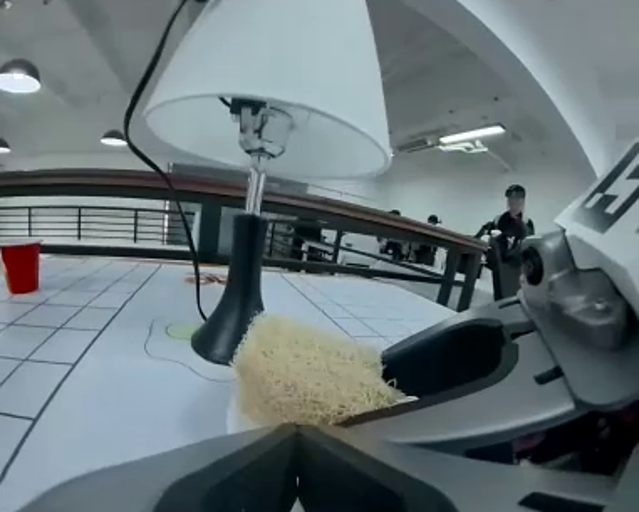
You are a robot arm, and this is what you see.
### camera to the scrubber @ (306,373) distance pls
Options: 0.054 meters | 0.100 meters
0.100 meters

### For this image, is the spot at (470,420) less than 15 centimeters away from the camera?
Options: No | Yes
Yes

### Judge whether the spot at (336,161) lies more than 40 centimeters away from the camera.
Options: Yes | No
No

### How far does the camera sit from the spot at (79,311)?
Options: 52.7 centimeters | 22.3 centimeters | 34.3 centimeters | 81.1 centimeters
22.3 centimeters

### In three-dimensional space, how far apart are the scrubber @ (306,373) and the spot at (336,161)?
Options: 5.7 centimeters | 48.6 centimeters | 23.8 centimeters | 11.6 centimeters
23.8 centimeters

